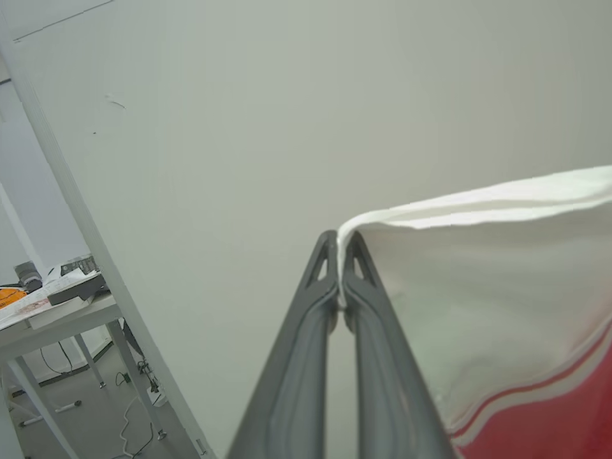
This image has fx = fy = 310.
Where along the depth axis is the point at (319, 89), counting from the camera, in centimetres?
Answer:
43.7 centimetres
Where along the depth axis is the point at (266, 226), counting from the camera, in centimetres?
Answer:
48.4 centimetres
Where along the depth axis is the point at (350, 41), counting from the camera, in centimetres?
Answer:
42.3 centimetres
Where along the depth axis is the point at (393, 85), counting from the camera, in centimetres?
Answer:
44.2 centimetres
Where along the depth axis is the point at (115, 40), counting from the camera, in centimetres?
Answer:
40.2 centimetres
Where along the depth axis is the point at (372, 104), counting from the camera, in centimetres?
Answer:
44.6 centimetres
